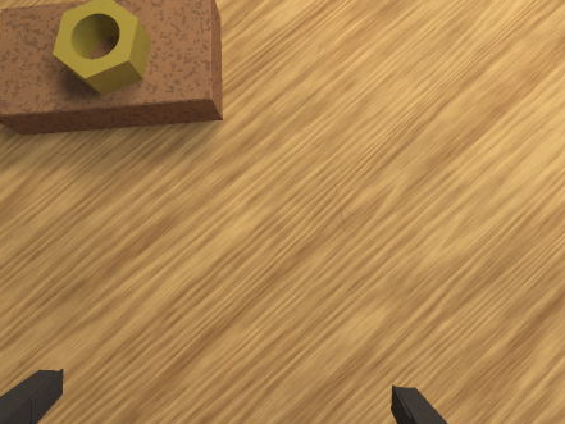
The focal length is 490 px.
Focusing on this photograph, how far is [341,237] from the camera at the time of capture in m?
0.249

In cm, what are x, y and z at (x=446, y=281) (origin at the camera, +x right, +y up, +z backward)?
(7.9, -3.3, -24.2)

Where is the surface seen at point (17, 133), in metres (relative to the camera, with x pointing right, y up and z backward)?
(-0.153, 0.045, -0.272)

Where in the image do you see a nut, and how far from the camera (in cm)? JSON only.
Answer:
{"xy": [94, 30], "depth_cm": 23.7}

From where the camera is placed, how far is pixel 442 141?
254 mm

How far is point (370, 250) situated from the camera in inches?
9.72

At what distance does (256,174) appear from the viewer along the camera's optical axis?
25.8cm

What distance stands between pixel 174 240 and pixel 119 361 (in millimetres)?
66

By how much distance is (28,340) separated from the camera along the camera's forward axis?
251 mm

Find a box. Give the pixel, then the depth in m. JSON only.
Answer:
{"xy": [76, 105], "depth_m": 0.240}

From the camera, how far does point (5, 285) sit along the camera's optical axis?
257 mm

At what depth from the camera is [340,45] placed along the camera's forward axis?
26.8 cm

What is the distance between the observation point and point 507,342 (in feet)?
0.771
